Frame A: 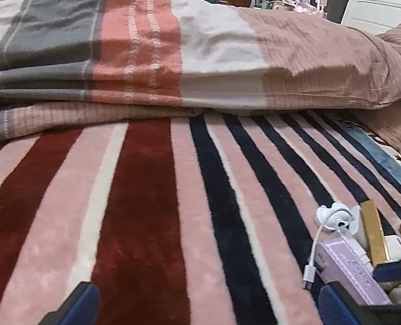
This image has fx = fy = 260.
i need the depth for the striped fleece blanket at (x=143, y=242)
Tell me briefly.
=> Looks like 216 mm.
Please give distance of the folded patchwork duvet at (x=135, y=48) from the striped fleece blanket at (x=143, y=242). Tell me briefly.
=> It's about 360 mm.
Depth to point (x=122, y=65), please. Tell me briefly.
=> 425 mm.
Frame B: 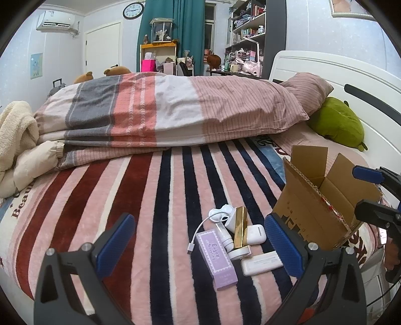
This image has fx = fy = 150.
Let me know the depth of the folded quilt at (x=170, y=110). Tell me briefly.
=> It's roughly 499 mm from the lens.
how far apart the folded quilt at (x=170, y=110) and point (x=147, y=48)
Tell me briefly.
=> Close to 2513 mm.
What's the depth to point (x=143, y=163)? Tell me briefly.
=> 471 mm.
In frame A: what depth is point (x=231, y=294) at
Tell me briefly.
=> Close to 180 mm.
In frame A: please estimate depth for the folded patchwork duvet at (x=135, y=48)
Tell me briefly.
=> Around 432 mm.
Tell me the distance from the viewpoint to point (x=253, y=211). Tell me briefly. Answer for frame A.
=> About 271 mm.
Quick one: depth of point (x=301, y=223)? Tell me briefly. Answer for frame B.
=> Depth: 210 mm.
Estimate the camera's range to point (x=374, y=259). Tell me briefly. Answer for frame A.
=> Close to 206 mm.
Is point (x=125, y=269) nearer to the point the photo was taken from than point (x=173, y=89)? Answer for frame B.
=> Yep.
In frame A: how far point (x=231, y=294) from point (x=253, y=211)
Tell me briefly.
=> Roughly 109 mm in a straight line.
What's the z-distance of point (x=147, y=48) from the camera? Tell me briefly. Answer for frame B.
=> About 1938 mm.
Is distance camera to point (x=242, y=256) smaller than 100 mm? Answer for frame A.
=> Nope.
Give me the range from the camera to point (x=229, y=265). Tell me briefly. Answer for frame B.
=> Roughly 208 mm.
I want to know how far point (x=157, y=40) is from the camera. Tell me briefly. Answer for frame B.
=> 1845 mm from the camera.
